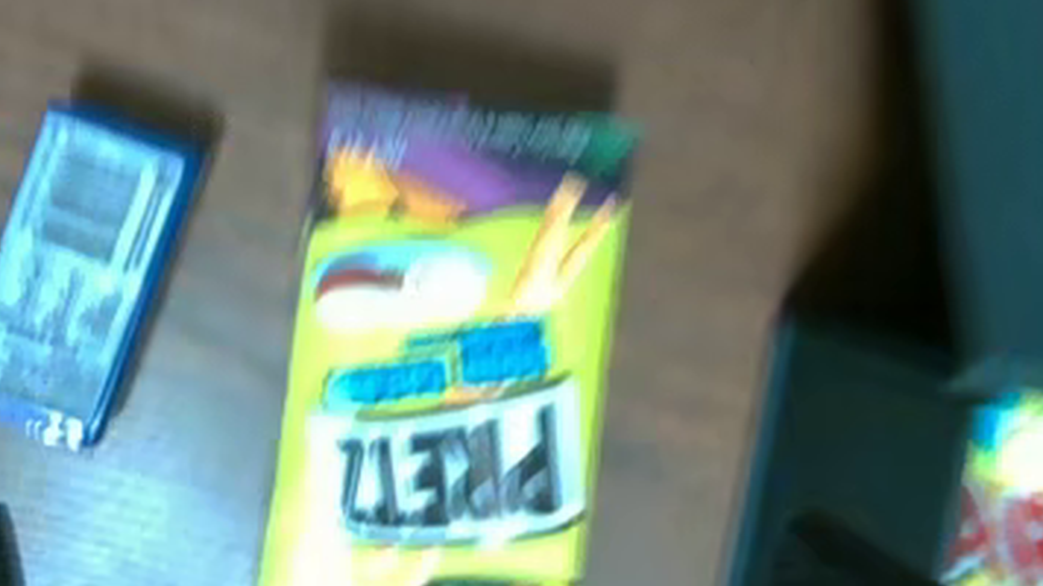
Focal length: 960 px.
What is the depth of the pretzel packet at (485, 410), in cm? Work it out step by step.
Actual size ≈ 7.4 cm
Edges: (291, 383), (599, 426)
Apparent size = √((599 - 291)² + (426 - 383)²) = 311 px
Distance from the camera = focal length × actual size / apparent size = 960 × 7.4 / 311 = 22.8 cm
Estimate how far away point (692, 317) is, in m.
0.259
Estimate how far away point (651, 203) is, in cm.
25.6
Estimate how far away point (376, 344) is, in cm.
22.1
